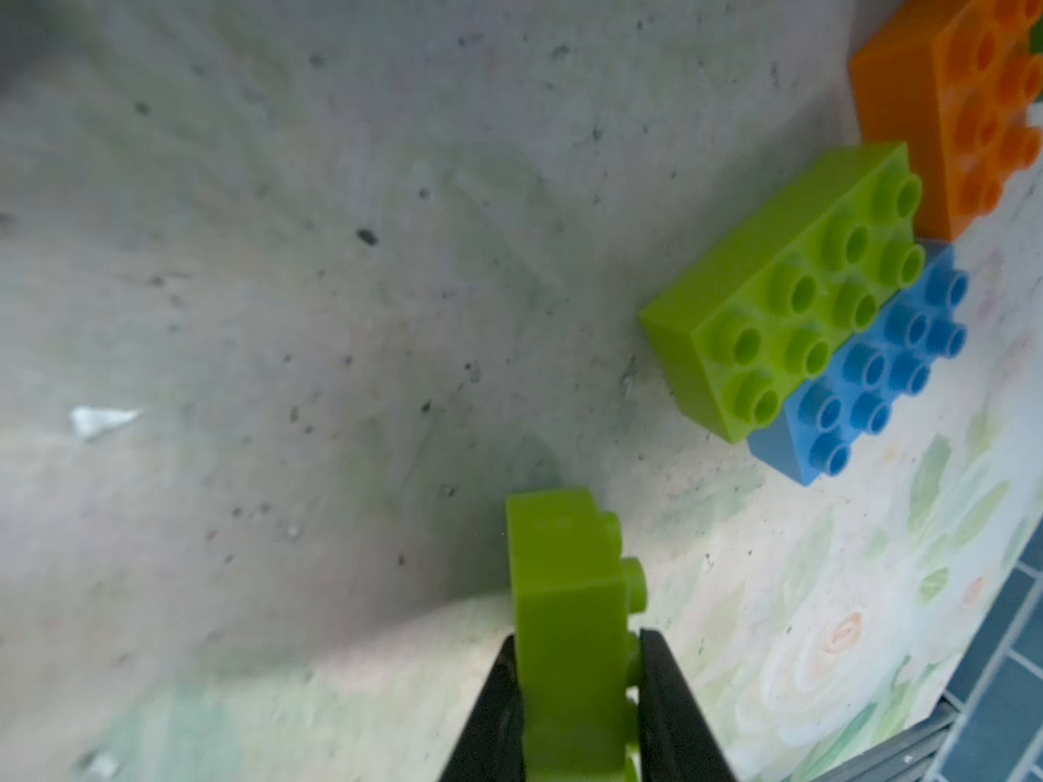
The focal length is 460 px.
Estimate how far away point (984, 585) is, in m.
0.322
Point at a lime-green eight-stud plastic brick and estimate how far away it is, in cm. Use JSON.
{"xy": [749, 322], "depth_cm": 8.8}
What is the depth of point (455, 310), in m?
0.083
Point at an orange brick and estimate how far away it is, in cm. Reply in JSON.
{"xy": [947, 74], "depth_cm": 9.5}
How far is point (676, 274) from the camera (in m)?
0.103
